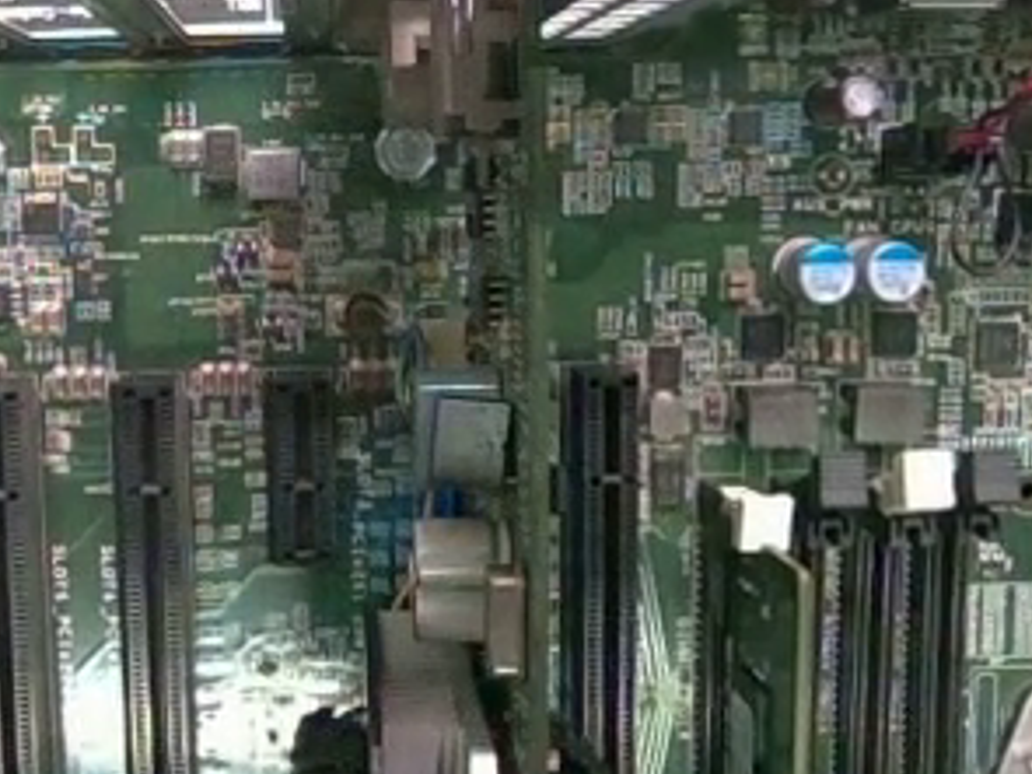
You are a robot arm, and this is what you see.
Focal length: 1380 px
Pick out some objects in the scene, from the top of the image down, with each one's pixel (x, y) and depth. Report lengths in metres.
- blue silver capacitor: [813, 271]; 0.184 m
- black expansion slot: [299, 404]; 0.188 m

